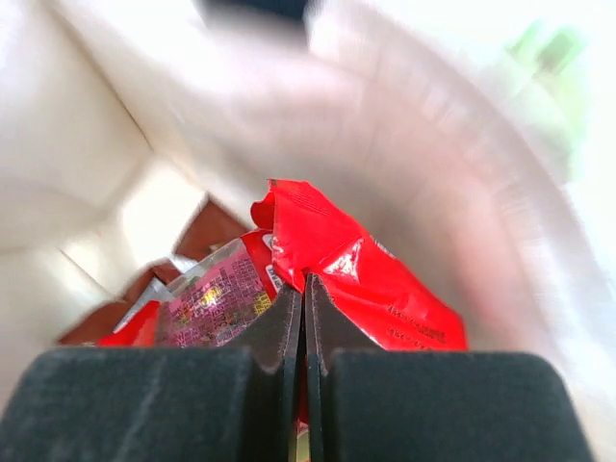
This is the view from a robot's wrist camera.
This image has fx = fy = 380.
[INFO] 3D distance between the point at 292,29 and the point at 383,103 (centimetres): 5
[INFO] estimated 3D distance, the point at 517,151 to the point at 35,53 (centimetres): 22
[INFO] distance from camera to the point at 520,202 (centimetres): 15
[INFO] the point at 210,403 or the point at 292,29 in front: point at 210,403
[INFO] the point at 517,151 depth from viewpoint (centimetres): 14
[INFO] true distance the point at 210,403 to the point at 520,202 (centimetres): 15
